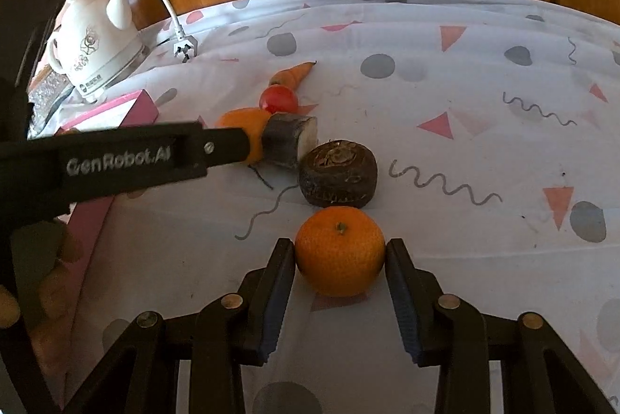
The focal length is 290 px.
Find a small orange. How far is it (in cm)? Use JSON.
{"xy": [339, 244], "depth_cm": 10.8}
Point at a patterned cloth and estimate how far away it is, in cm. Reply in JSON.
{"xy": [546, 147], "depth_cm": 16.2}
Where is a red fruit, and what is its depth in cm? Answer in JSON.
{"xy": [278, 97], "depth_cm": 19.8}
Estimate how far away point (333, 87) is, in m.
0.232
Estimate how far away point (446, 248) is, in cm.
13.2
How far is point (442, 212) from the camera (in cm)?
14.6
